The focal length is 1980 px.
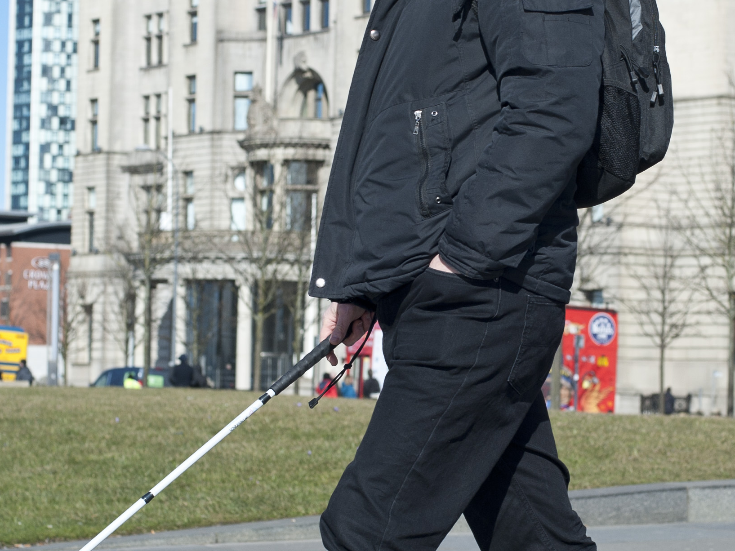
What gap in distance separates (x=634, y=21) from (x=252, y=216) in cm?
7115

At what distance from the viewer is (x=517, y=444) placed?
4646 millimetres

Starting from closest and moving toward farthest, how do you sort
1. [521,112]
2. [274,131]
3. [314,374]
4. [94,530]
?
[521,112], [94,530], [314,374], [274,131]

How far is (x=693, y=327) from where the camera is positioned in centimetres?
6689

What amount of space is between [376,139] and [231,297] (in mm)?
75651

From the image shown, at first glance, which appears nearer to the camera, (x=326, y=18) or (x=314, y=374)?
(x=314, y=374)

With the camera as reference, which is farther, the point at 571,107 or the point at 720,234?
the point at 720,234

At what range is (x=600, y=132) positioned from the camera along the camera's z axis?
4.48m

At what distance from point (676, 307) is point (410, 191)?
62.7m

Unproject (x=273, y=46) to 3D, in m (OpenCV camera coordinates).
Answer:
(-3.69, -9.01, 78.17)

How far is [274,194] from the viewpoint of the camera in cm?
7452

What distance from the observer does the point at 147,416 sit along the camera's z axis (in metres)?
19.7

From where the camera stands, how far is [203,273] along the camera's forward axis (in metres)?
79.0

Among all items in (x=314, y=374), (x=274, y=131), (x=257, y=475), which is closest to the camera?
(x=257, y=475)

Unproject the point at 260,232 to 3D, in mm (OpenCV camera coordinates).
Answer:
(-3977, -1620, 74021)

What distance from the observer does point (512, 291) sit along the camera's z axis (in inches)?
168

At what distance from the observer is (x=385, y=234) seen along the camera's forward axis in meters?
4.27

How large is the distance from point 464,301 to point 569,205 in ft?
1.13

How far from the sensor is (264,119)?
77.1 meters

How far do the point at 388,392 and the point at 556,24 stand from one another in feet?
2.90

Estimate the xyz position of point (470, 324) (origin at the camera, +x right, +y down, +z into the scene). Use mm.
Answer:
(221, 105, 4257)

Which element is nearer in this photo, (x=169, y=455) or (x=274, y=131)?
(x=169, y=455)

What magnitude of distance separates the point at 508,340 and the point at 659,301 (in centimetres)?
6289
